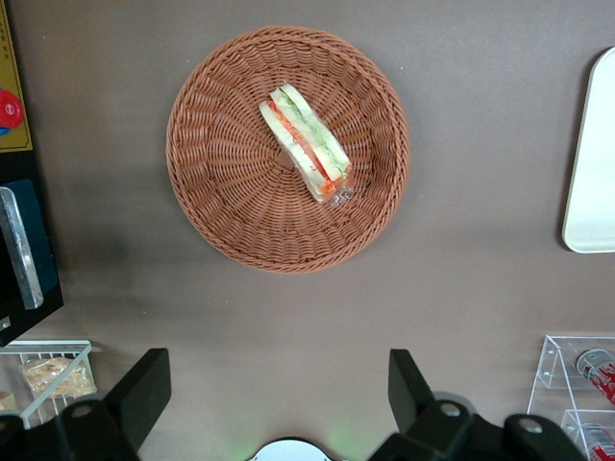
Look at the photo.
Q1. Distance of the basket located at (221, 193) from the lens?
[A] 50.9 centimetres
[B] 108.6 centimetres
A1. [A]

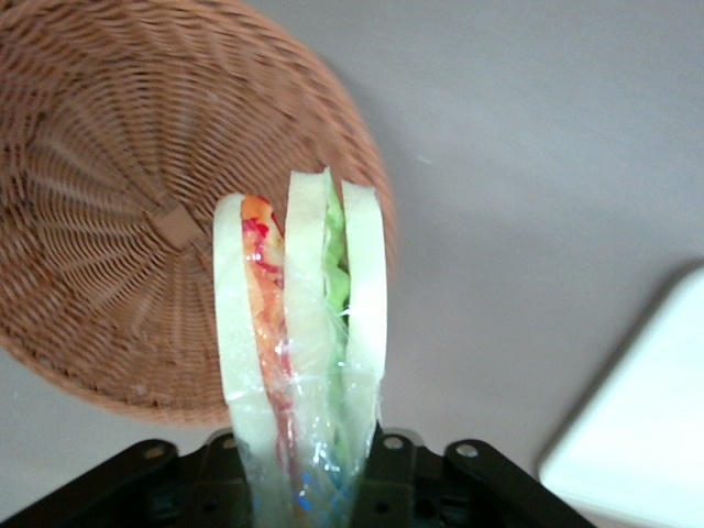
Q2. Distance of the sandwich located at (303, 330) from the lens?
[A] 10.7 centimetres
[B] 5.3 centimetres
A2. [A]

